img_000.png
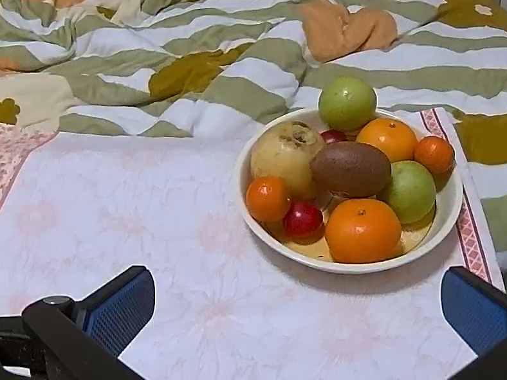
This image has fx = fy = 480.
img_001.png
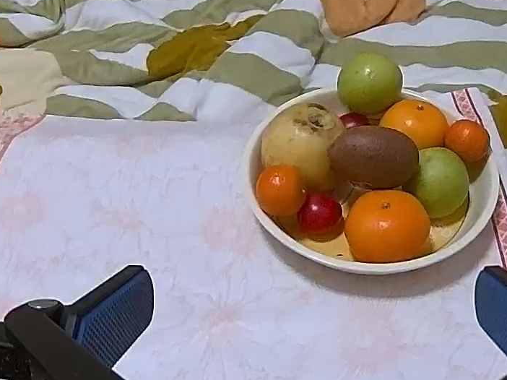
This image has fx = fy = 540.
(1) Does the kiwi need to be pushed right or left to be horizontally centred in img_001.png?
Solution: Left
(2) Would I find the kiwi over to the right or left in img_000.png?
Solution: Right
